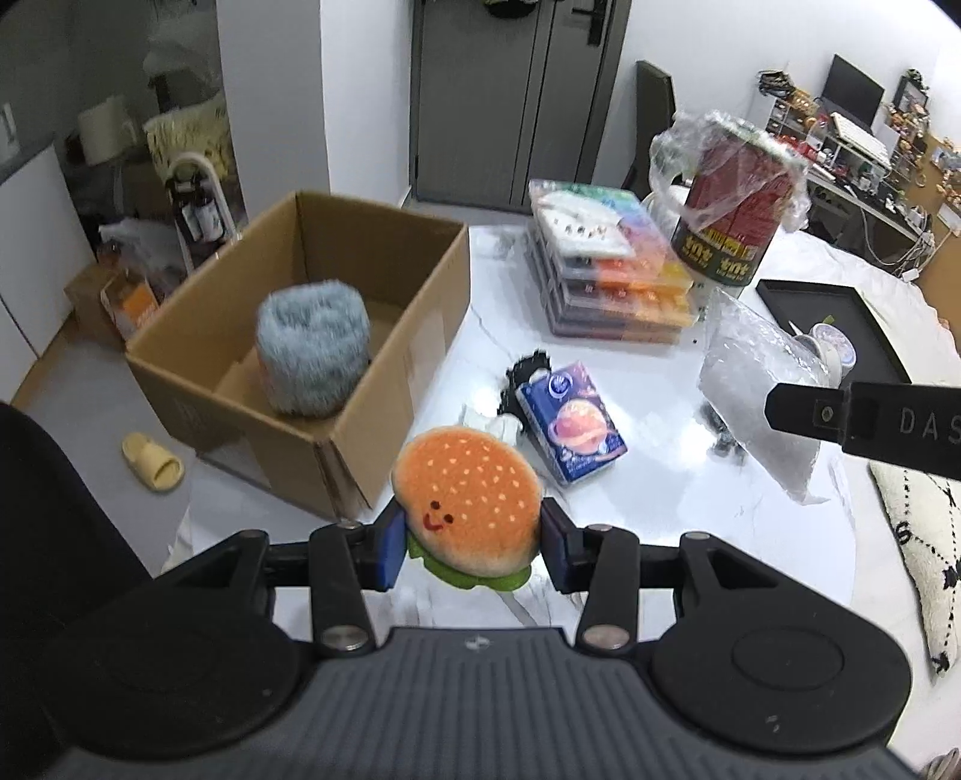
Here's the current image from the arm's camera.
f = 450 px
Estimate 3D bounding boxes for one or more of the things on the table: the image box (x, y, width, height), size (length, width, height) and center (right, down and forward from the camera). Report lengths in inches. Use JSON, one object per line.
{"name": "purple planet box", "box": [516, 362, 111, 122], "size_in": [2.7, 2.1, 1.5], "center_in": [2.4, 1.1, 11.9]}

